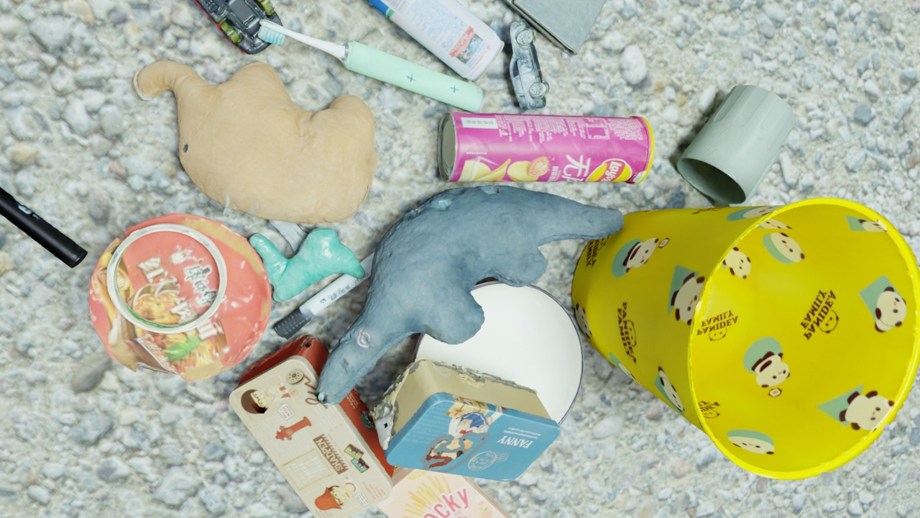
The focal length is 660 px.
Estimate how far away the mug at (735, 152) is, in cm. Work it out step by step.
Opposite edges: (778, 95), (703, 194)
Physical span across the line of sight ≈ 13.9 cm
Span in pixels = sqrt((778 - 703)^2 + (194 - 95)^2) = 124 px
Distance from the camera = focal length * physical span / span in pixels = 660 * 13.9 / 124 = 74.0 cm
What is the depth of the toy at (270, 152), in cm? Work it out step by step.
Opposite edges: (133, 87), (376, 169)
Physical span across the line of sight ≈ 23.0 cm
Span in pixels = sqrt((376 - 133)^2 + (169 - 87)^2) = 256 px
Distance from the camera = focal length * physical span / span in pixels = 660 * 23.0 / 256 = 59.3 cm
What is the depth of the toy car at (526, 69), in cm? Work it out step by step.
Opposite edges: (515, 21), (536, 109)
Physical span across the line of sight ≈ 9.2 cm
Span in pixels = sqrt((536 - 515)^2 + (109 - 21)^2) = 90 px
Distance from the camera = focal length * physical span / span in pixels = 660 * 9.2 / 90 = 67.5 cm
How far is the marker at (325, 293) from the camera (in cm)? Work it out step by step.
Opposite edges: (277, 334), (371, 265)
Physical span across the line of sight ≈ 11.7 cm
Span in pixels = sqrt((371 - 277)^2 + (334 - 265)^2) = 117 px
Distance from the camera = focal length * physical span / span in pixels = 660 * 11.7 / 117 = 66.0 cm
